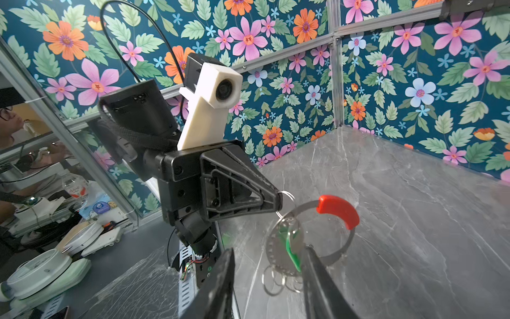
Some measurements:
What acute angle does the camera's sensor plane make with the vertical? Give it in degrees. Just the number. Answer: 30
